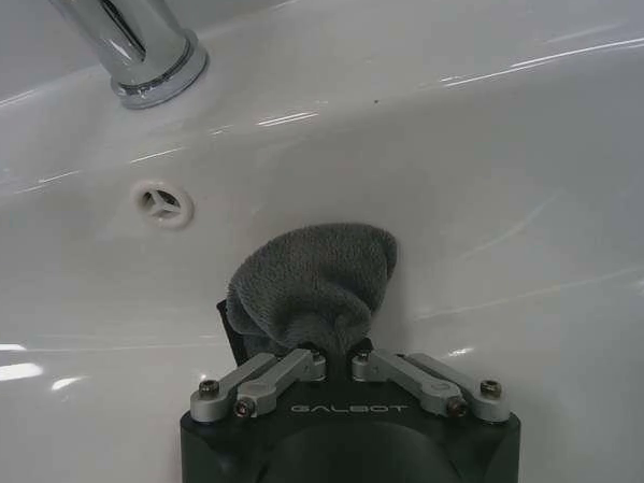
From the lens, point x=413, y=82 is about 0.145 m away.
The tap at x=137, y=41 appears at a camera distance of 0.181 m.
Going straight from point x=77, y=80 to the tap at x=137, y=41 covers 0.060 m.
